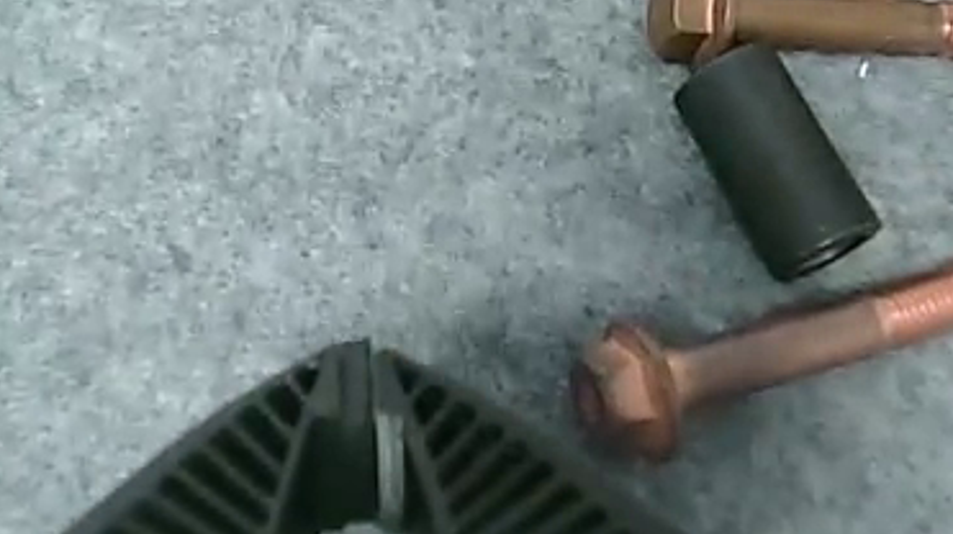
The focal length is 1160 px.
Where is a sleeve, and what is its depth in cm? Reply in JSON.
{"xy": [779, 160], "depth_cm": 17.6}
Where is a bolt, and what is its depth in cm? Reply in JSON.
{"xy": [805, 335], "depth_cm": 17.0}
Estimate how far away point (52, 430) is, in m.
0.167
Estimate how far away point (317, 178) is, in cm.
18.7
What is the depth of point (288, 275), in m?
0.180
